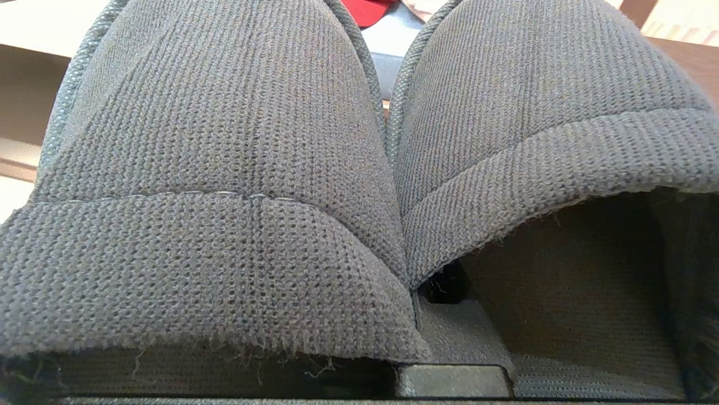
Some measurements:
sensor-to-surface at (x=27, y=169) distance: 96.4 centimeters
